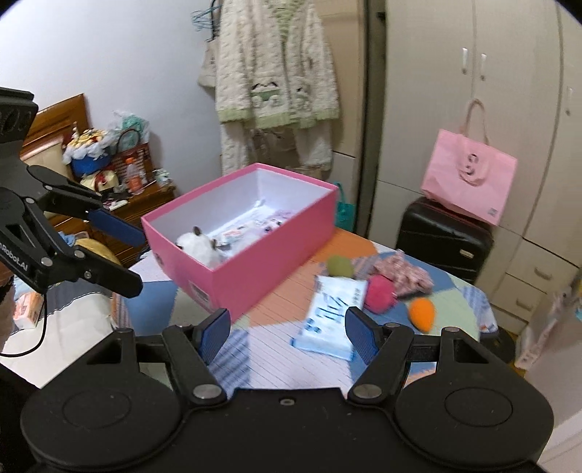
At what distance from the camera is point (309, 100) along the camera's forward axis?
41.68 inches

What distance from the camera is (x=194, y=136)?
4.771 feet

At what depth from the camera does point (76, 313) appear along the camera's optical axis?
64.3 cm

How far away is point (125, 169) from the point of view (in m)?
1.106

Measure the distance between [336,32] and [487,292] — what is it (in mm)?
1389

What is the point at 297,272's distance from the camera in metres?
0.456

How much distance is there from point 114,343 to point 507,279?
1.315 metres

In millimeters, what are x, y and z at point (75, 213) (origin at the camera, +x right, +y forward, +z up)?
(-175, 175, 32)

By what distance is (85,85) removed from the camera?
2.825 feet

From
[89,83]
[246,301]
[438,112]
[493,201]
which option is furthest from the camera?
[89,83]

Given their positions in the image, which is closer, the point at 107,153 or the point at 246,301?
the point at 246,301

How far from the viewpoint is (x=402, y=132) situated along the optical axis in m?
0.935

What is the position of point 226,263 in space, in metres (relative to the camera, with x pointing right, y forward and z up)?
(-0.070, 0.313, -0.012)

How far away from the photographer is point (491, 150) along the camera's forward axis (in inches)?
26.61

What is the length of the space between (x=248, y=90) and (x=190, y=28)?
76.6 centimetres

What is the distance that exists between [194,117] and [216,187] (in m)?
1.177

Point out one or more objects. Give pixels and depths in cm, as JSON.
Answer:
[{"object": "pink box", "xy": [276, 250], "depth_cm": 38.8}, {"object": "white plush", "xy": [198, 245], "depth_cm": 41.1}, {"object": "floral cloth", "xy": [402, 273], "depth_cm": 37.2}, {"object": "green soft ball", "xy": [340, 266], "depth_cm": 41.7}, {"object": "cluttered nightstand", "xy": [139, 199], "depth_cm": 104.8}, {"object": "tissue pack", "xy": [333, 312], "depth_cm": 35.4}]

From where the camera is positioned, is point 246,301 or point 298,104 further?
point 298,104
